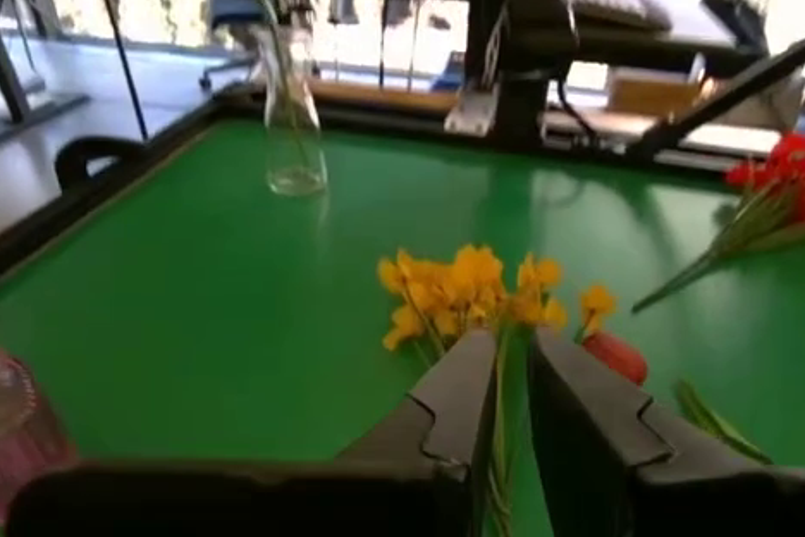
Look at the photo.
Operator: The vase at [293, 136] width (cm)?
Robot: 4.4cm
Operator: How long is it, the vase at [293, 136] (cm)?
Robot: 15.0cm
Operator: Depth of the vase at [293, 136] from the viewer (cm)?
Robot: 50.5cm
